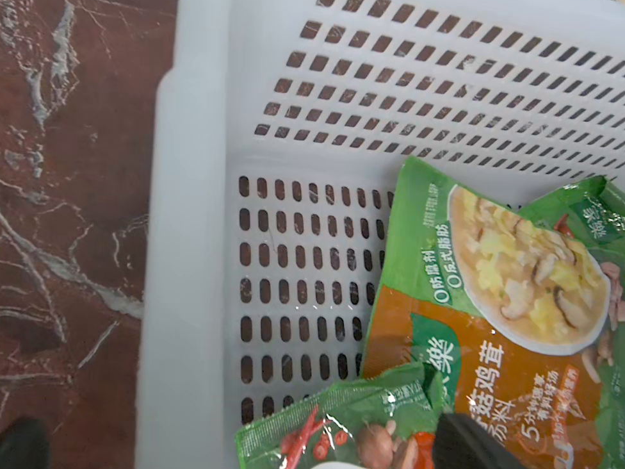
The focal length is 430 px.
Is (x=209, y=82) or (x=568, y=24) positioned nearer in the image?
(x=209, y=82)

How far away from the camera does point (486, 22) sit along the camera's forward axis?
0.17 meters

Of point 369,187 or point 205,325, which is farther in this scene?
point 369,187

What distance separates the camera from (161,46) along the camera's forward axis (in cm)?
21.2

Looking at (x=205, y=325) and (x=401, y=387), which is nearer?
(x=205, y=325)

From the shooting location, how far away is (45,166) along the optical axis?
175 millimetres

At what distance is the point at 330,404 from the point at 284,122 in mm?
114

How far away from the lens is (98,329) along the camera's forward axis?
0.568 feet

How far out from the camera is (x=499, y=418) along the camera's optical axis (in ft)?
0.77

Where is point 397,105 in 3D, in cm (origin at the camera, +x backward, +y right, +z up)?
(-20.4, 3.7, 5.7)

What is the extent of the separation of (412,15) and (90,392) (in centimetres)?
18.7

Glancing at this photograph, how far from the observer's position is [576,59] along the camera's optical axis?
0.659ft

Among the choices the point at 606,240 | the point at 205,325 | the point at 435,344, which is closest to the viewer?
the point at 205,325

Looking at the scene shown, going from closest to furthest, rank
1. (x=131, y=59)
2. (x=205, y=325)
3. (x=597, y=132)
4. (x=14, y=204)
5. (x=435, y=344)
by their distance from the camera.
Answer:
(x=205, y=325) < (x=14, y=204) < (x=131, y=59) < (x=435, y=344) < (x=597, y=132)

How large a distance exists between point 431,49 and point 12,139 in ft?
0.61

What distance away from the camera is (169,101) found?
100 mm

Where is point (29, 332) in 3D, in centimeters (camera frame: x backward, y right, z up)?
(-16.1, -11.4, -3.7)

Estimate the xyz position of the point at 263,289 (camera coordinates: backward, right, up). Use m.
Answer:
(-0.208, -0.025, -0.024)

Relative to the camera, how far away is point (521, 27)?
18.0 cm

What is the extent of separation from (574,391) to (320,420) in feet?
0.47

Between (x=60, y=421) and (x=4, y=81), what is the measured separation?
5.57 inches

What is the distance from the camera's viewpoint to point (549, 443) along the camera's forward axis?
0.789ft
